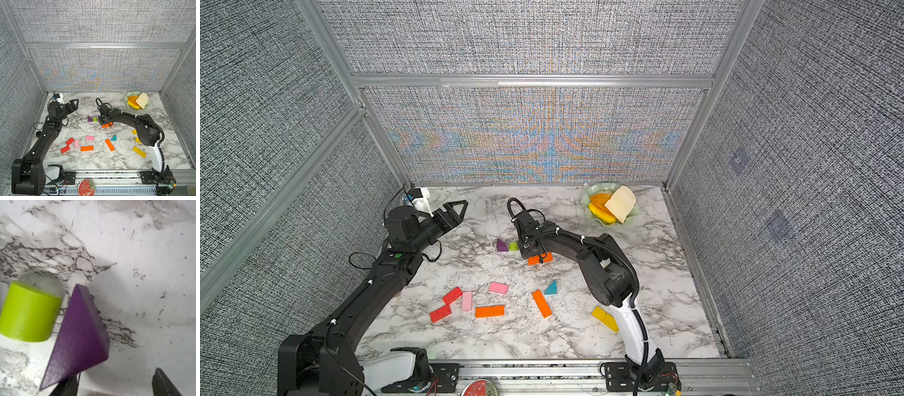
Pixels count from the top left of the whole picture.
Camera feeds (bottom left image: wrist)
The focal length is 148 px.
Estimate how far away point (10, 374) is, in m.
0.106
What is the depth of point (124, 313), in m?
0.106
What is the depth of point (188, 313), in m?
0.107
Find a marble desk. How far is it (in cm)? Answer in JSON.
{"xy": [184, 258], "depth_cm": 10.7}
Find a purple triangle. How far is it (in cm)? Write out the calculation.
Position in the image: (79, 336)
Edges: (57, 336), (108, 354)
Size in the image = sqrt((108 - 57)^2 + (354 - 336)^2) = 54 px
Actual size ≈ 2.9 cm
Distance = focal length * actual size / size in the image = 148 * 2.9 / 54 = 7.9 cm
